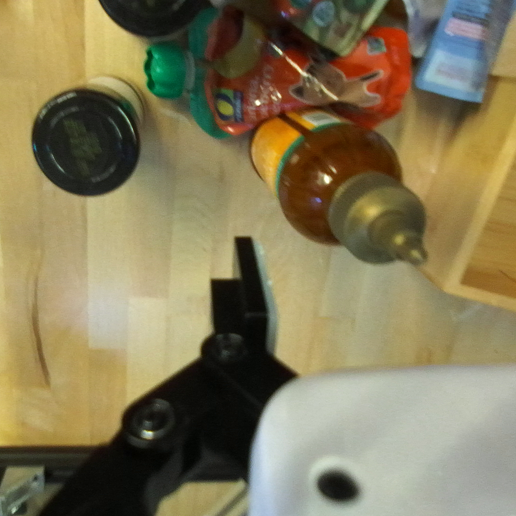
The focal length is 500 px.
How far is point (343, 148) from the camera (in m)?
0.213
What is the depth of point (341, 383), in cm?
9.1
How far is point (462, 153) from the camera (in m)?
0.314
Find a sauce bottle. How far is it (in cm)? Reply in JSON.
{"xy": [323, 160], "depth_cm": 21.2}
